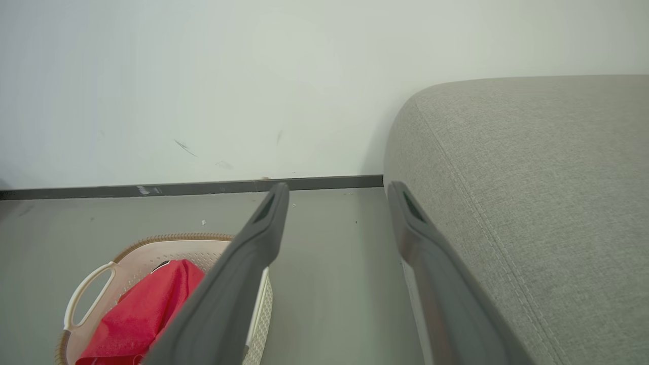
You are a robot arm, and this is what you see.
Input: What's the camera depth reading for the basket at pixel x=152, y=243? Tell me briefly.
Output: Maybe 45.1 centimeters.
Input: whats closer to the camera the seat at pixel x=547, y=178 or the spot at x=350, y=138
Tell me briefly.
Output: The seat at pixel x=547, y=178 is the nearer one.
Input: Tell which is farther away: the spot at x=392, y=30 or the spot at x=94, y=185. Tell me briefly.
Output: My answer is the spot at x=94, y=185.
